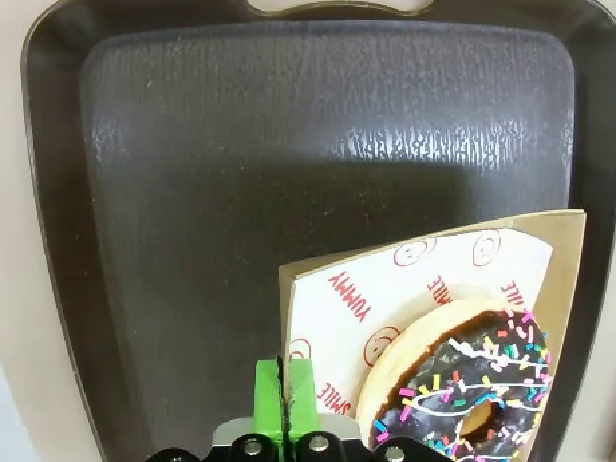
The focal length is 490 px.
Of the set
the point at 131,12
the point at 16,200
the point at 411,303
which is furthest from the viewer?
the point at 16,200

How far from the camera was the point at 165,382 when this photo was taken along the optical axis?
0.855 feet

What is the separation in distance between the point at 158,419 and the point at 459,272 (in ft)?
0.675

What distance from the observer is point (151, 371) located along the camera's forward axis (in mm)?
258

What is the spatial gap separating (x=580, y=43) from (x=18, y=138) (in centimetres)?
29.4

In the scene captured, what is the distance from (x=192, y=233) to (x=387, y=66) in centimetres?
12.5

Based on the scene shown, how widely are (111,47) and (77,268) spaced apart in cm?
11.2

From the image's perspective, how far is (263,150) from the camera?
0.743ft

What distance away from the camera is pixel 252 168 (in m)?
0.228

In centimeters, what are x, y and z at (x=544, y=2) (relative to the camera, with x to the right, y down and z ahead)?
(11.4, -11.0, 19.7)

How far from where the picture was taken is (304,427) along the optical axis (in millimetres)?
112

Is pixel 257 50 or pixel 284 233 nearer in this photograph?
pixel 257 50

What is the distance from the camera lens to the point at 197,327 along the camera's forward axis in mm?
251

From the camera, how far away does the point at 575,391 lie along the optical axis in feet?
0.820

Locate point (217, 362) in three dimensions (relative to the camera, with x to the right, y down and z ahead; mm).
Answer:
(-50, 72, 258)

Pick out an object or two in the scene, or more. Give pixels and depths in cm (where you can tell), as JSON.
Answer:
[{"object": "brown tray", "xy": [131, 180], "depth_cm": 22.6}, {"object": "sprinkled donut", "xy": [472, 374]}]

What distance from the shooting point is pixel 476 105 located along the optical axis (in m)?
0.225
